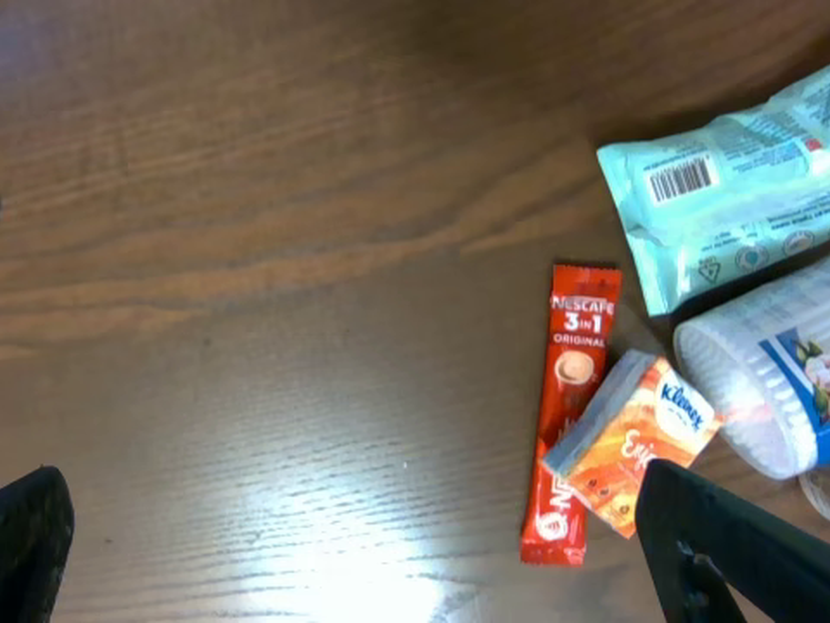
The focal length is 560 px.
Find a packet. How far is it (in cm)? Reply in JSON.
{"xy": [739, 191], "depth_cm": 25.3}
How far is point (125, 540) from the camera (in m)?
0.322
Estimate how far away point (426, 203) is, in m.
0.296
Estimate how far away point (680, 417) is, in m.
0.253
